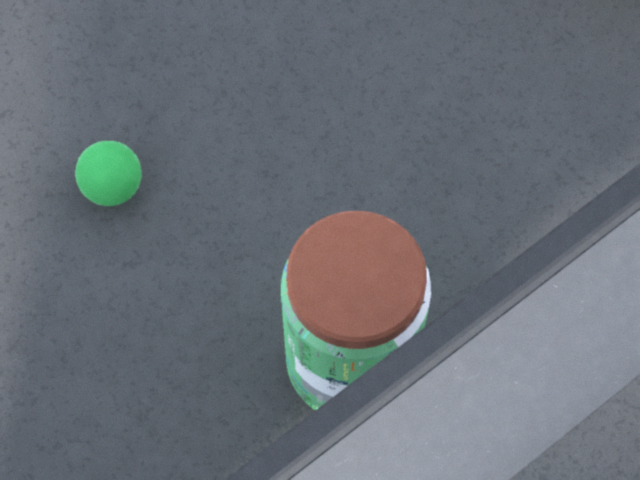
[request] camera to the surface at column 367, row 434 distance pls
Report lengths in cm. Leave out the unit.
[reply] 39.1
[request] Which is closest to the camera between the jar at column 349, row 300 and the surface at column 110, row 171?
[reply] jar at column 349, row 300
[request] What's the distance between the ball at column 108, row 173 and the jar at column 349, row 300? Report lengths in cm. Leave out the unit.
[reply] 21.1
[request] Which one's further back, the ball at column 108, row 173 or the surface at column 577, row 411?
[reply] ball at column 108, row 173
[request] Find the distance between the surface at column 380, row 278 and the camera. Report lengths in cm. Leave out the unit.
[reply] 73.8
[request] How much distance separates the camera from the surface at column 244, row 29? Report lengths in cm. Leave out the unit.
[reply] 95.7
